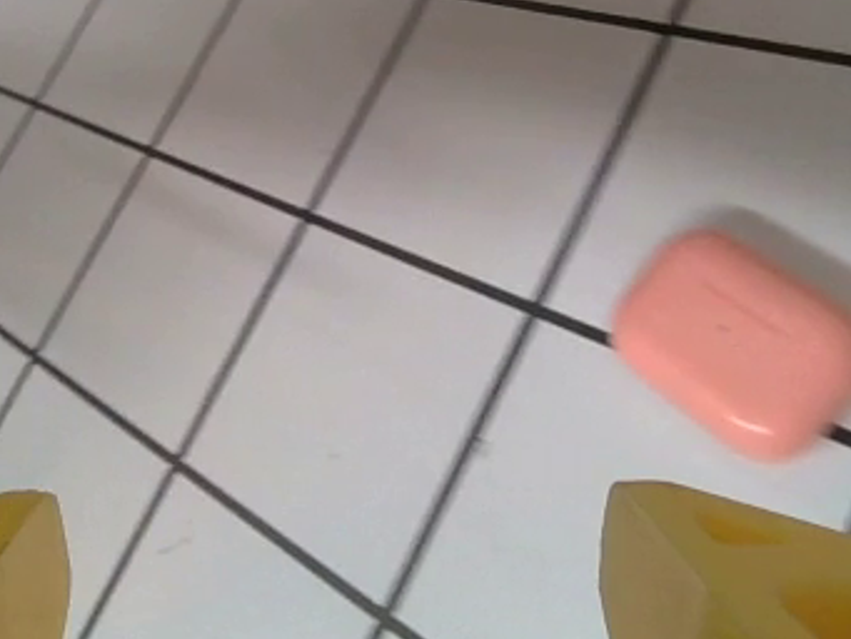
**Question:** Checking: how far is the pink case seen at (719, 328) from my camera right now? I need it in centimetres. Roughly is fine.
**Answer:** 25 centimeters

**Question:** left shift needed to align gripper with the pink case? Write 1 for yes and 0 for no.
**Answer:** 0

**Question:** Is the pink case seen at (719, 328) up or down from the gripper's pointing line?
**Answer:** down

